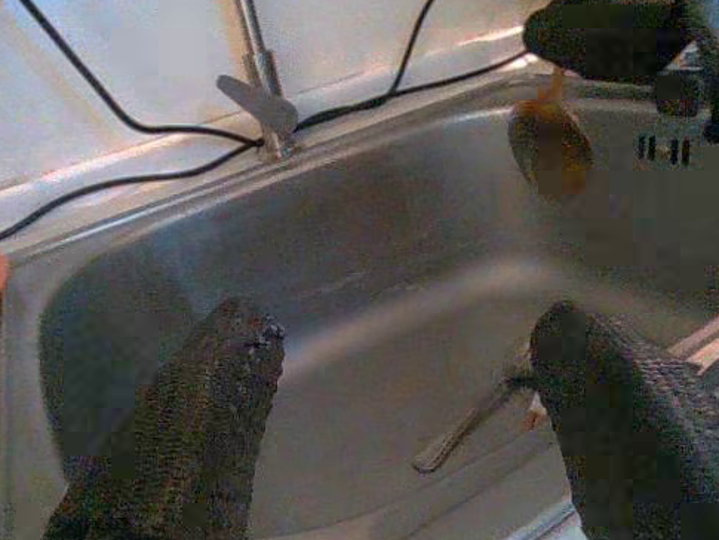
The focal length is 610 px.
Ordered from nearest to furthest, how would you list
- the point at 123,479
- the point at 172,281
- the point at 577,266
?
the point at 123,479, the point at 172,281, the point at 577,266

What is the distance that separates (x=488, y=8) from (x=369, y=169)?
28.6cm

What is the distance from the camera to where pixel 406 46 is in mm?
650

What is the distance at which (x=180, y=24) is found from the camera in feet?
1.735

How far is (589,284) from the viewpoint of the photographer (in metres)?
0.554

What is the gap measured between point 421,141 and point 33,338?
36.4 cm

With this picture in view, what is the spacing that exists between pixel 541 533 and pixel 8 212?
1.614ft

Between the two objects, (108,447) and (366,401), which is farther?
(366,401)

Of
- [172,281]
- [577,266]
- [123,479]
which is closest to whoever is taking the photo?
[123,479]

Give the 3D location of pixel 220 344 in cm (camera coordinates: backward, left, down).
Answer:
(-8.4, 1.9, 1.1)

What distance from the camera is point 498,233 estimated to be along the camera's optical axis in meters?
0.598

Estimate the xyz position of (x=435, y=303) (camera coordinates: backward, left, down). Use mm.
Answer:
(-594, -74, 33)

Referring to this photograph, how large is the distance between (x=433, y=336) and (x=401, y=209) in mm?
123

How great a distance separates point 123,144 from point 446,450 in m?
0.381

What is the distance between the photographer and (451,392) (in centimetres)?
49.8

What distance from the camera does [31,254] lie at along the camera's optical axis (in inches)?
17.49

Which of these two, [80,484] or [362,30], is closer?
[80,484]

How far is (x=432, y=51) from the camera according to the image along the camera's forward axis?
26.30 inches

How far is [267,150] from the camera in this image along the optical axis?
54.5 centimetres

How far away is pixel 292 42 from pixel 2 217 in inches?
12.05

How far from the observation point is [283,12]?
0.574 metres

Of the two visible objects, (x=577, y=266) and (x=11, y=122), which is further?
(x=577, y=266)

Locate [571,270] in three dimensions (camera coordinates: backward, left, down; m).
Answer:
(-0.568, -0.200, 0.001)
